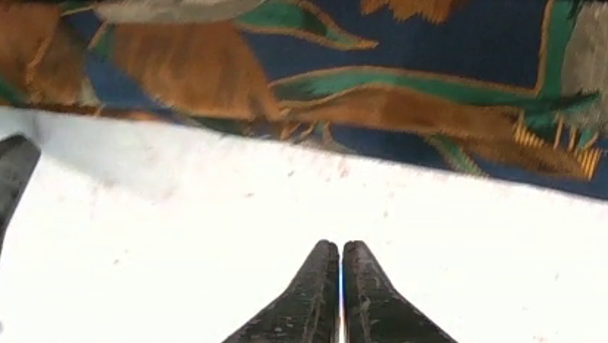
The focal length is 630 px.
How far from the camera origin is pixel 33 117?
212 mm

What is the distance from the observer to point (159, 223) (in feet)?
0.708

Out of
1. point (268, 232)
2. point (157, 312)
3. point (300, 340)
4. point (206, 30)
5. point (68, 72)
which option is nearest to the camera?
point (300, 340)

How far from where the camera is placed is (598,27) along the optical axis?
114 millimetres

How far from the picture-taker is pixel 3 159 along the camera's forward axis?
0.192 m

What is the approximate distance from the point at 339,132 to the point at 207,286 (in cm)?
9.6

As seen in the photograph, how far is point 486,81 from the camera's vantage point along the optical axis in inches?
4.98

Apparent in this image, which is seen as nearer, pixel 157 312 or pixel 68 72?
pixel 68 72

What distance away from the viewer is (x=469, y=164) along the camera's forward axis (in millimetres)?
146

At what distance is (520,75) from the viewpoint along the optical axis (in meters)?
0.124

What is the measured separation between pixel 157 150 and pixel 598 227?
128 millimetres

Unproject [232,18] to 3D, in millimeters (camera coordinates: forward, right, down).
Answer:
(144, -16, -35)

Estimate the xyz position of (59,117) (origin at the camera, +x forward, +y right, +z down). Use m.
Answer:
(0.207, -0.078, -0.017)

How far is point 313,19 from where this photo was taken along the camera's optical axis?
0.448 feet

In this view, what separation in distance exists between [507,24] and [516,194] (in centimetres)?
5.0

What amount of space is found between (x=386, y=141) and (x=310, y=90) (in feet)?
0.075

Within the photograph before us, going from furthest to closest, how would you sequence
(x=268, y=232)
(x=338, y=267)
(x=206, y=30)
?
(x=268, y=232)
(x=206, y=30)
(x=338, y=267)

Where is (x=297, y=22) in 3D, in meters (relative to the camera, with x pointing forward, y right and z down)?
(0.138, -0.001, -0.032)

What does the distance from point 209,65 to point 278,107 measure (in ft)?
0.062

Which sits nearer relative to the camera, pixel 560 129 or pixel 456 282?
pixel 560 129

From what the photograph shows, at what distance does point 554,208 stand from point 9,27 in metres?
0.148

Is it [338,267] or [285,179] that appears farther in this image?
[285,179]

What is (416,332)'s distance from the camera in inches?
3.47
